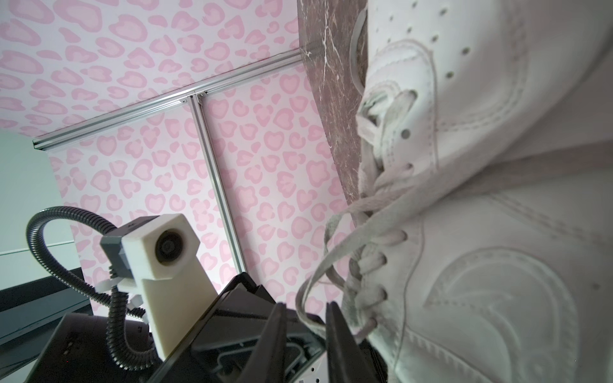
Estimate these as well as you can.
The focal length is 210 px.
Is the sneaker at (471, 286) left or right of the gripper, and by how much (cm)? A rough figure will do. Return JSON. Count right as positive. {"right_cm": 6}
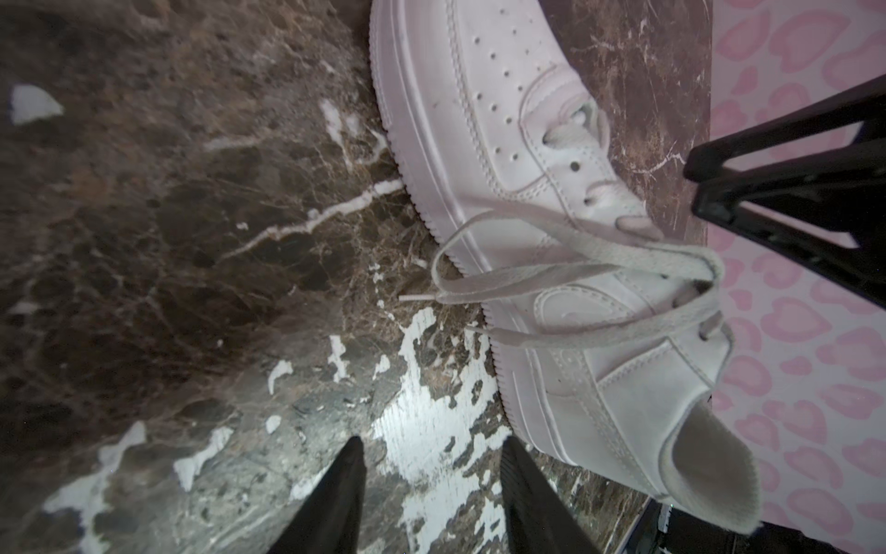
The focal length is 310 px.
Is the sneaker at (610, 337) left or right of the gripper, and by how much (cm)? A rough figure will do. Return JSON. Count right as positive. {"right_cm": 7}
